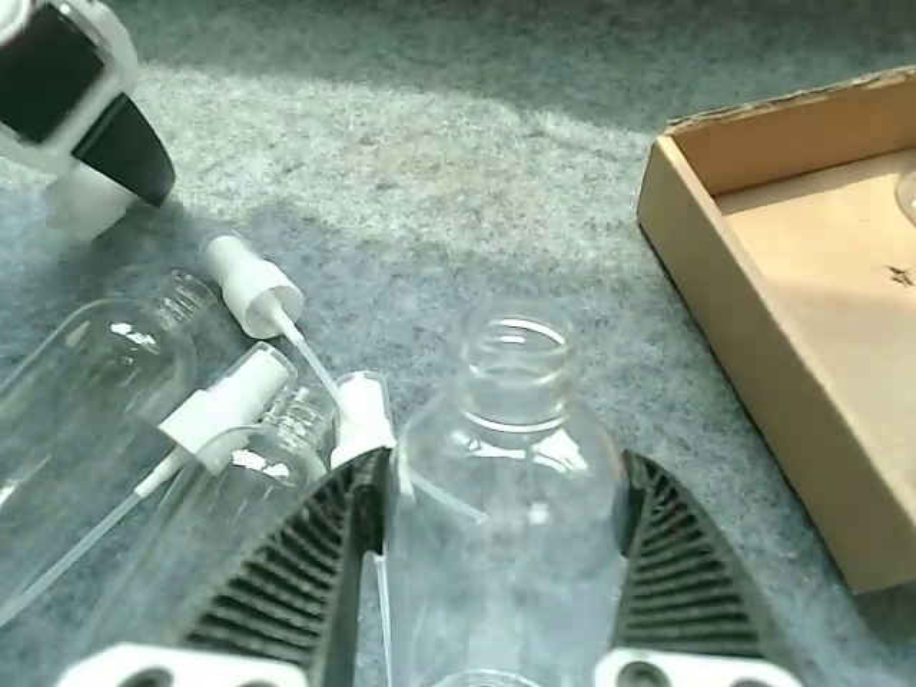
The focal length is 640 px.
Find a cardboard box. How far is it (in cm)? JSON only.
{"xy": [780, 232], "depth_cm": 25.3}
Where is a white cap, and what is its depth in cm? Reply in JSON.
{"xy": [252, 282], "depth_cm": 21.7}
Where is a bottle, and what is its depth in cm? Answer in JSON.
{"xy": [83, 404], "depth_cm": 21.7}
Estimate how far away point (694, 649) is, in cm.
8.0
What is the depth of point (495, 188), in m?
0.267
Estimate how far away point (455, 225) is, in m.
0.257
